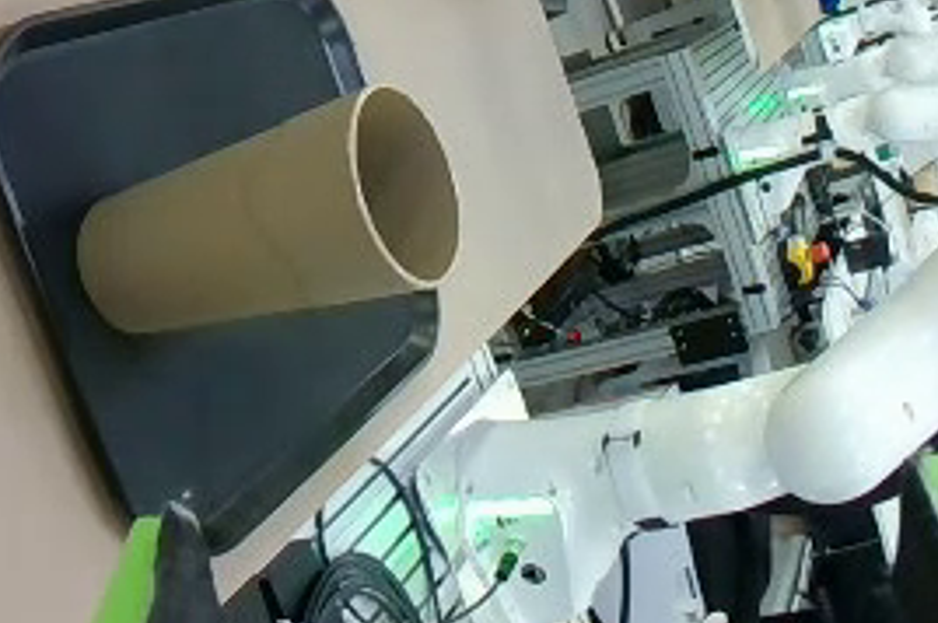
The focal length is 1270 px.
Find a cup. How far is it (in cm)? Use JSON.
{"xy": [323, 211], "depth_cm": 48.8}
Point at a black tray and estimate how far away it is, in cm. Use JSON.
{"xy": [215, 418], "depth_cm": 61.3}
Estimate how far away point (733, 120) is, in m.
2.78
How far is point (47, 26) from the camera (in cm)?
56.4
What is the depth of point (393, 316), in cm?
79.5
